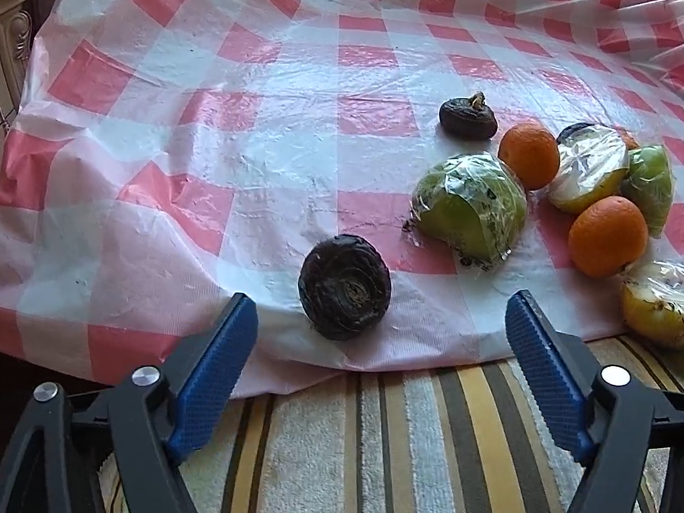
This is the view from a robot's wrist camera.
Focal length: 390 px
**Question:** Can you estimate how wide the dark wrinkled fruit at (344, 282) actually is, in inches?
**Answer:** Around 1.4 in.

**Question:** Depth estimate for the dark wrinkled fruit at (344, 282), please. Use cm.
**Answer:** Around 14.2 cm.

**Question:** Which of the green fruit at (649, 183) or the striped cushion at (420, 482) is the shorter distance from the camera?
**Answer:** The striped cushion.

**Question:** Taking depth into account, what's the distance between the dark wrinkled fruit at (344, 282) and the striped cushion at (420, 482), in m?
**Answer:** Around 0.078 m.

